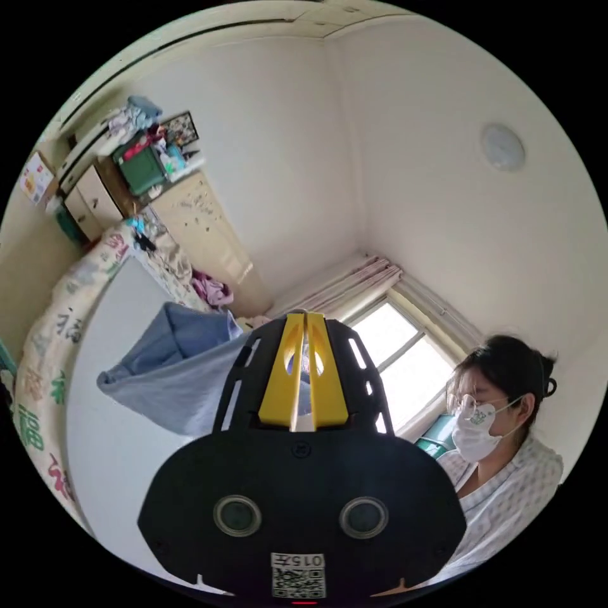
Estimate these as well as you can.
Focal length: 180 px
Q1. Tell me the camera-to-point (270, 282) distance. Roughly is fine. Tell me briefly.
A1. It's 2.5 m away.

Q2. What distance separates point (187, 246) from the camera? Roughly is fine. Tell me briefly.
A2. Roughly 1.5 m from the viewpoint.

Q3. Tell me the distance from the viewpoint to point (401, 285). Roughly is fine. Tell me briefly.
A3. The camera is 2.5 m from point (401, 285).

